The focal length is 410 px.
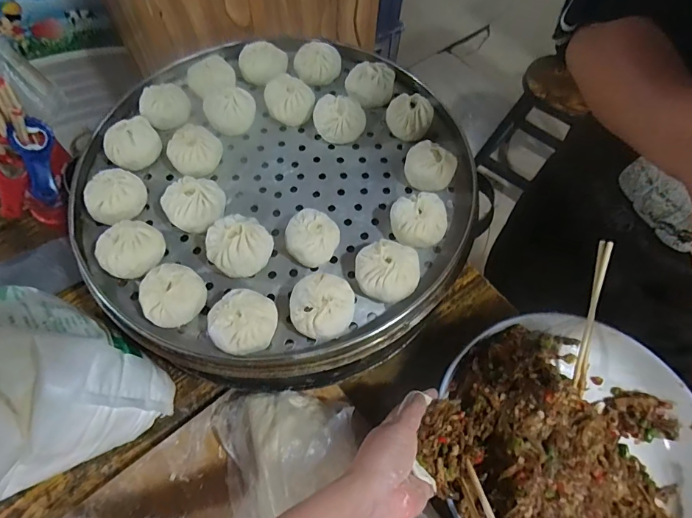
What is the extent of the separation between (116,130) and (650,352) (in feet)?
2.31

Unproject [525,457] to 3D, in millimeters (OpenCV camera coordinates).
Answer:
(181, 200, 412)

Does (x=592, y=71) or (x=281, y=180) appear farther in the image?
(x=281, y=180)

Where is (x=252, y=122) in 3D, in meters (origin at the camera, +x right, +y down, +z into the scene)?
(-0.127, -0.186, 0.558)

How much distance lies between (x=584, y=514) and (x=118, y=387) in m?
0.50

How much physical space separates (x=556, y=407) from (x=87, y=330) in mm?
522

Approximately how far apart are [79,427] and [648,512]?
0.62 m

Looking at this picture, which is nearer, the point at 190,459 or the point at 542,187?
the point at 190,459

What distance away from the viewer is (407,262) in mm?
431

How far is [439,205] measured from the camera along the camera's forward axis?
0.46 m

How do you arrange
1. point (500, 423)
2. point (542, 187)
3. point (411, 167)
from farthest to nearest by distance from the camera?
point (542, 187) > point (411, 167) > point (500, 423)

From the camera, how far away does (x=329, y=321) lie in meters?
0.40

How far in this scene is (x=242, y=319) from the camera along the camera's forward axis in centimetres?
39.9

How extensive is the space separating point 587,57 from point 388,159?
0.24m

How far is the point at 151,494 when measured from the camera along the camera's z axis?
466 millimetres

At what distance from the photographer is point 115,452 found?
0.50 meters

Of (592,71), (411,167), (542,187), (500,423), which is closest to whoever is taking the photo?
(592,71)

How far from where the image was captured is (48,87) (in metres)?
0.52

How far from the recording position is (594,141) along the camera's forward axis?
1.801ft

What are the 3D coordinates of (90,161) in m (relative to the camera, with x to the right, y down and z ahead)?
(-0.329, -0.125, 0.526)

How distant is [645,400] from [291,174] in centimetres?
51.9

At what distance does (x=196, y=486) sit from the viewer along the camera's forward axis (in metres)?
0.47
